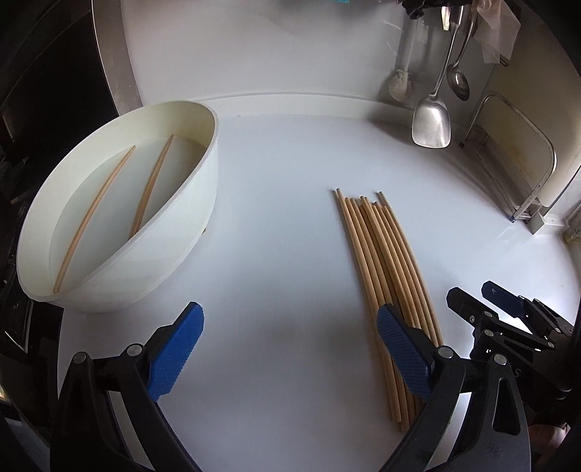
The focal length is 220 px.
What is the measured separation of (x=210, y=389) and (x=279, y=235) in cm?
14.8

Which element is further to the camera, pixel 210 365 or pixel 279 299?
pixel 279 299

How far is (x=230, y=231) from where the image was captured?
0.21m

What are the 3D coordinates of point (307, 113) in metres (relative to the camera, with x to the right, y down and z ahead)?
(0.030, -0.228, 0.348)

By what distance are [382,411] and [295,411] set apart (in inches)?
2.68

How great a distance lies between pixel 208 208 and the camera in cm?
18.7

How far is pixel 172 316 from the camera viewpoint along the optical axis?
0.16 m

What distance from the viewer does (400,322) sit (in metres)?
0.09

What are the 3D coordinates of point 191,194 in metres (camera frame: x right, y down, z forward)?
(-0.069, -0.034, 0.143)

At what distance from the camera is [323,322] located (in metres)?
0.17

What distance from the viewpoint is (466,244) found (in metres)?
0.21

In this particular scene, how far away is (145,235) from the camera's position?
0.371 ft

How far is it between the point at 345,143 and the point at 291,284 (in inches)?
9.05

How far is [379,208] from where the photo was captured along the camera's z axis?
0.23 m

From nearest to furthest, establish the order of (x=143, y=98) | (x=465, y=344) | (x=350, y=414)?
(x=350, y=414), (x=465, y=344), (x=143, y=98)

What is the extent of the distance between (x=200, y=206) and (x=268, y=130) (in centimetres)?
20.7

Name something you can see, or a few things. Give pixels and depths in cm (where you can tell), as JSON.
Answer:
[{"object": "brush", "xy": [399, 80], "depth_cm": 27.5}, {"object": "dark appliance", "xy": [47, 92]}, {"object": "white bowl", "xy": [188, 204], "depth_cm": 14.3}]

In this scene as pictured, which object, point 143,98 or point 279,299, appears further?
point 143,98
